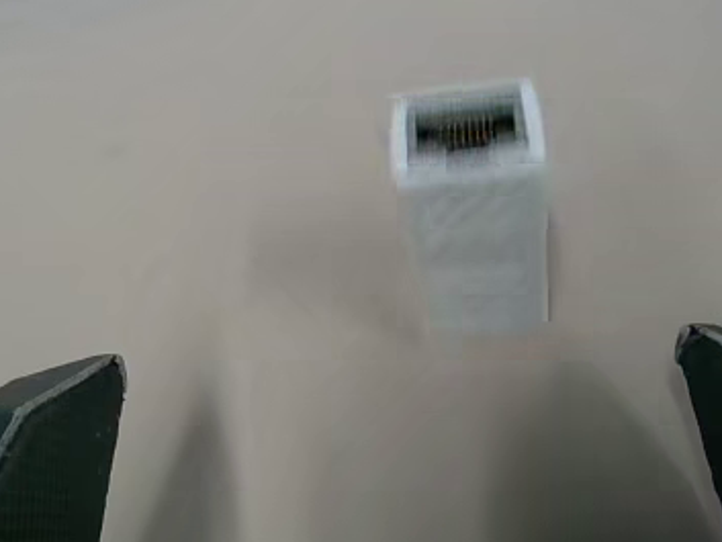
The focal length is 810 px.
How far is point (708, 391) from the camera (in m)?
0.09
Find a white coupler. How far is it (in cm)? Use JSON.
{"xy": [469, 203], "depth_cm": 10.5}
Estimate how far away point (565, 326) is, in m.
0.12
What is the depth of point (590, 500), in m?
0.10
